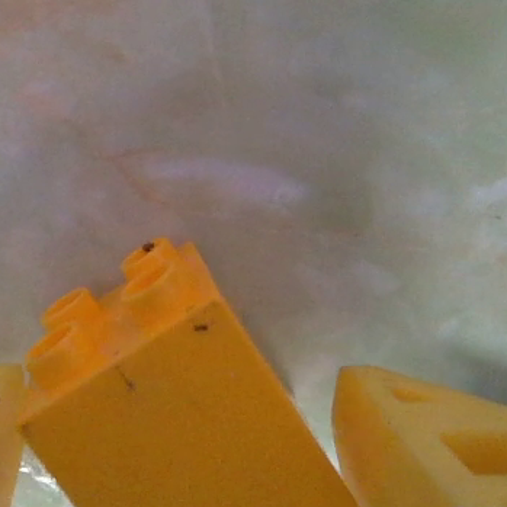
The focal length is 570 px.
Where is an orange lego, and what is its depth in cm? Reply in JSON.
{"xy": [159, 416], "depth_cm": 7.5}
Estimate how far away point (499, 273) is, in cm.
11.0
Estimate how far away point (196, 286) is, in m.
0.082
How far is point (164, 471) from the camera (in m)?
0.076
